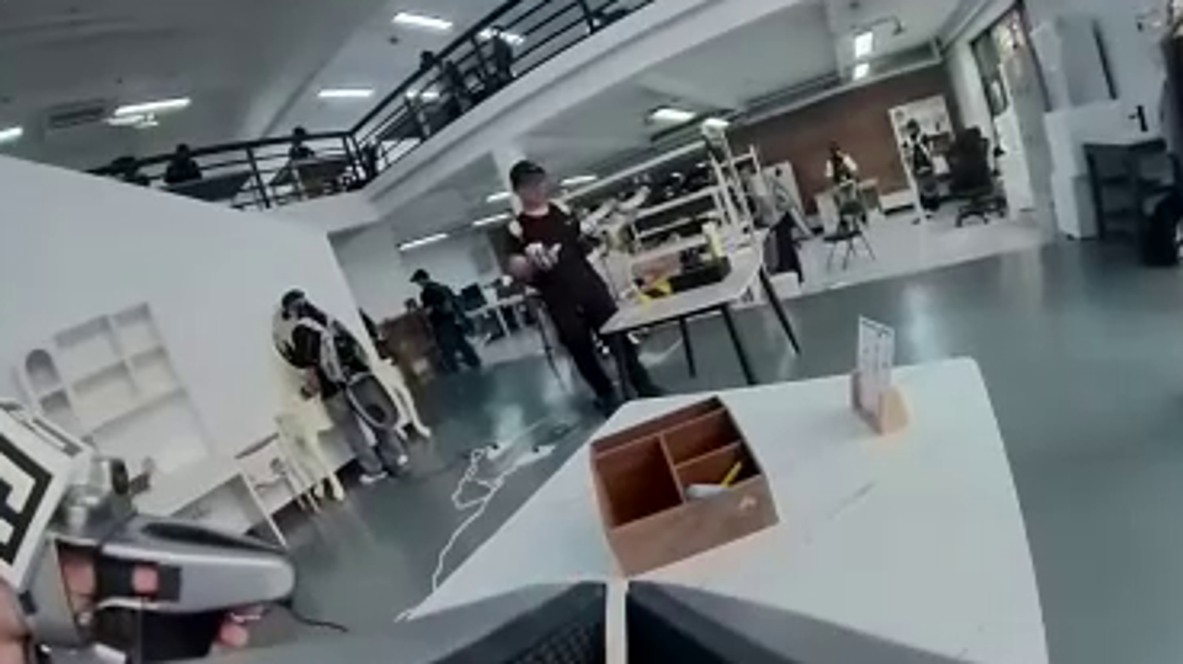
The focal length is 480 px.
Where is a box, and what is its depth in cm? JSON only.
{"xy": [649, 466], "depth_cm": 62.6}
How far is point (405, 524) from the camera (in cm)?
260.1
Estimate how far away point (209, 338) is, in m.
2.881
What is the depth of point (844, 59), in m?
4.653
